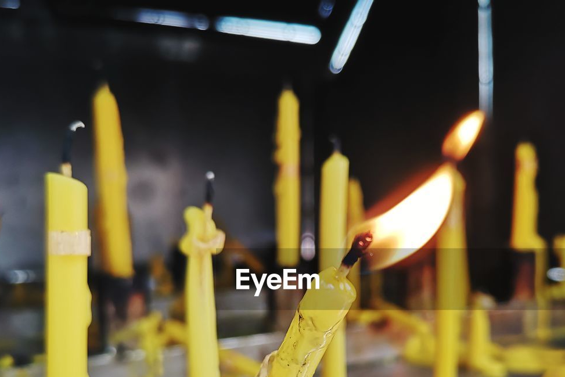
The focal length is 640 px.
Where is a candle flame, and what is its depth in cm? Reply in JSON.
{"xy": [407, 222], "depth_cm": 15.7}
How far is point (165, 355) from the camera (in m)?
0.306
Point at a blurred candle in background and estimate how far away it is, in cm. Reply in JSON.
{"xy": [453, 266], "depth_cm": 28.4}
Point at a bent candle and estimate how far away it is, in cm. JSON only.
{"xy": [202, 339], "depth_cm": 19.1}
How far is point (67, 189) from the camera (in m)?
0.162
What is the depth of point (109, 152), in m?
0.281
